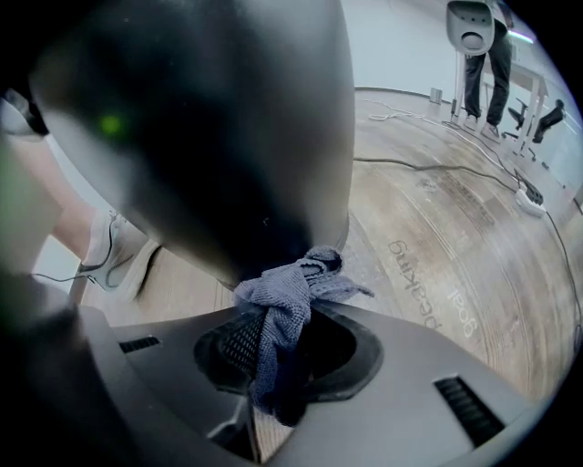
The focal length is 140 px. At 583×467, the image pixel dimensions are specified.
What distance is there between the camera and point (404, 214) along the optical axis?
16.0cm

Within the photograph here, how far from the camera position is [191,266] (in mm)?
189

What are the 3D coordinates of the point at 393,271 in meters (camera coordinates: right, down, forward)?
(0.110, 0.042, 0.124)

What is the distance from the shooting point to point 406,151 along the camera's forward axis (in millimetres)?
253

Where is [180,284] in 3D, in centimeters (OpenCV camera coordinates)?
(-17.2, 8.2, 17.4)

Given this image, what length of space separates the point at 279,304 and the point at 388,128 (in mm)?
619

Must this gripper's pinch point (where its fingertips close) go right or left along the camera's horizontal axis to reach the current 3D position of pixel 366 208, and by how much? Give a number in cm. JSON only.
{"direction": "right", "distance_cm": 11.5}

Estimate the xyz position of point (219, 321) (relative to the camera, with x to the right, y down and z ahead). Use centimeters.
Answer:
(-4.0, 5.0, 6.4)

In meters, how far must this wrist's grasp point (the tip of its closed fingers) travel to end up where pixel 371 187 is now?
0.211

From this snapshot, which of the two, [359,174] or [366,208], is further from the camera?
[359,174]

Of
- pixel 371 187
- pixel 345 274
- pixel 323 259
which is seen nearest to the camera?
pixel 323 259

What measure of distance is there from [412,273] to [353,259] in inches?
2.68

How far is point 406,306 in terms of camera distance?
10.1 cm

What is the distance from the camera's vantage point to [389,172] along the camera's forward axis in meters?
0.217

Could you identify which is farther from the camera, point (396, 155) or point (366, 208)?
point (396, 155)

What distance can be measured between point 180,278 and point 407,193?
1.280 feet

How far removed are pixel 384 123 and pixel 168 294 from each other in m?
0.809

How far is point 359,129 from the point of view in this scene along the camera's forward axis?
1.243 ft

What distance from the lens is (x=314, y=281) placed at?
9.9 centimetres

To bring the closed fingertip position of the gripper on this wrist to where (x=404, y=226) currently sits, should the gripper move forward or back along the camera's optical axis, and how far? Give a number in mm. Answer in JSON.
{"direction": "forward", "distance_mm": 43}

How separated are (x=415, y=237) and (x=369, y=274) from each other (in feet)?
0.274

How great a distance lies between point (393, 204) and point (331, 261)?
149 millimetres

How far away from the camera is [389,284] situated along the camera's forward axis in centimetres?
11.8

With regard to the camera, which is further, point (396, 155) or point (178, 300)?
point (396, 155)

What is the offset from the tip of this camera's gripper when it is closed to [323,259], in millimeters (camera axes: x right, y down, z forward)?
(33, -31, 1)

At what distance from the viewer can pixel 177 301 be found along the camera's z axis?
6.18 inches

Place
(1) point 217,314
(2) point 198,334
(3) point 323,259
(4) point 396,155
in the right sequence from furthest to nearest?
(4) point 396,155 > (3) point 323,259 > (1) point 217,314 > (2) point 198,334
